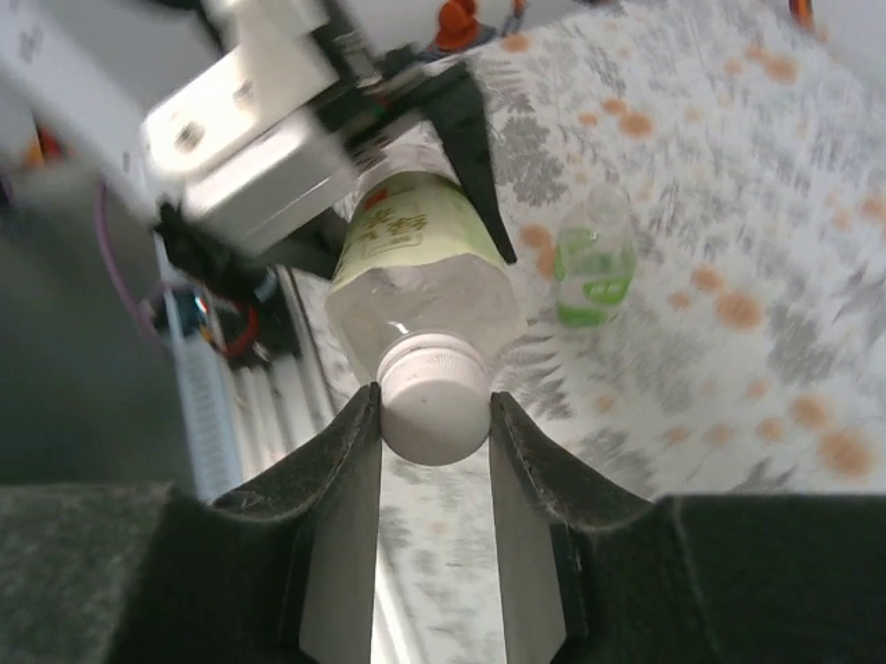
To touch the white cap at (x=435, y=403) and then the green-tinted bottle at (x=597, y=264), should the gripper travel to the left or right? right
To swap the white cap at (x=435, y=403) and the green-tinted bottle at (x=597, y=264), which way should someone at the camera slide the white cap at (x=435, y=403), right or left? right
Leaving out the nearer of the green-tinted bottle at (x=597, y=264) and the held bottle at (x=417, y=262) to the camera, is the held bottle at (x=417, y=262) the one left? no
